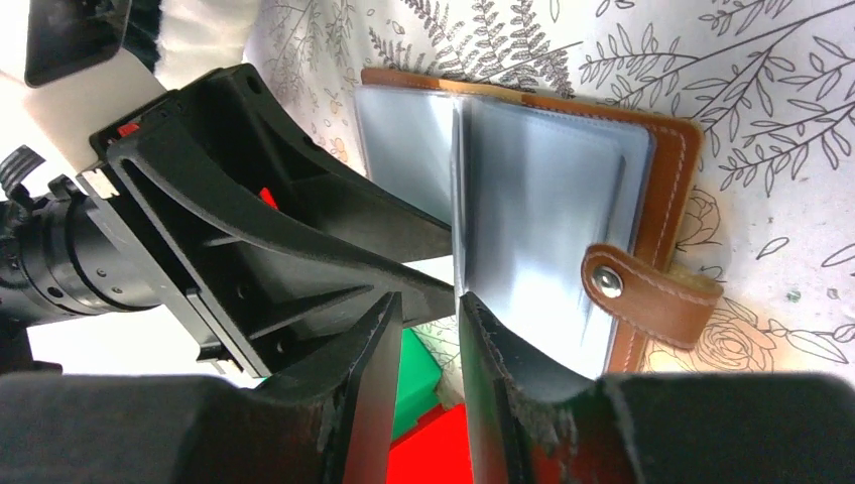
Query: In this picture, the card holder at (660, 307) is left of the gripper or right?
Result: Right.
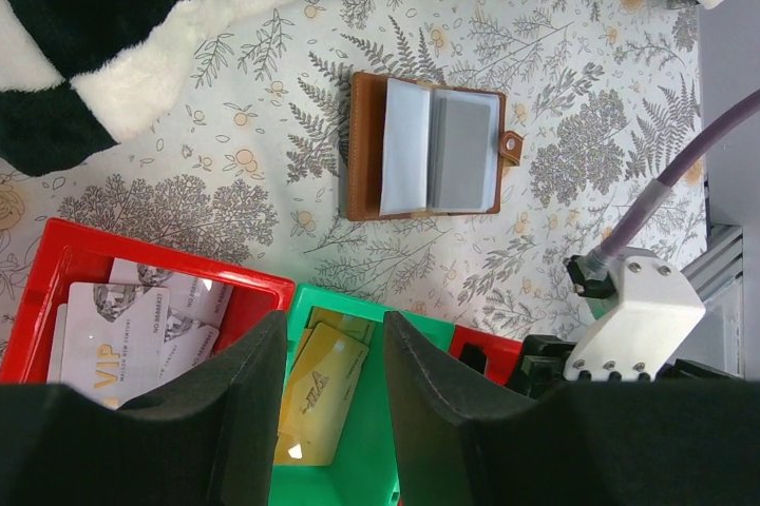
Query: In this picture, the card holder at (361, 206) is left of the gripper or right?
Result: Right.
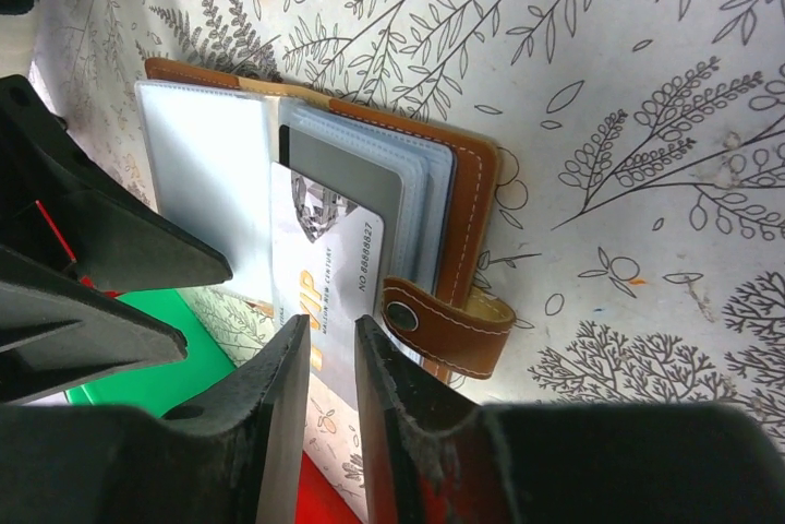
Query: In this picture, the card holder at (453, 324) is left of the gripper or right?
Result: Right.
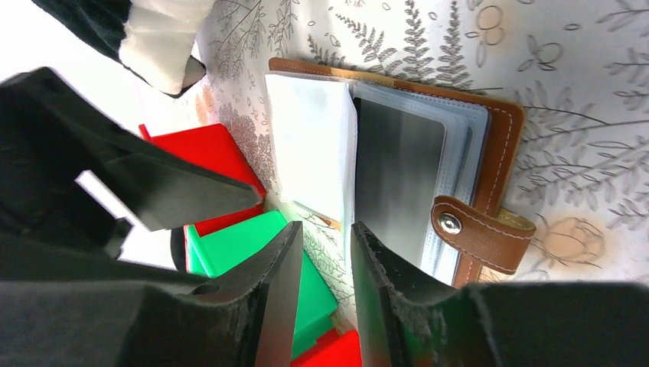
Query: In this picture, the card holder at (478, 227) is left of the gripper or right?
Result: Right.
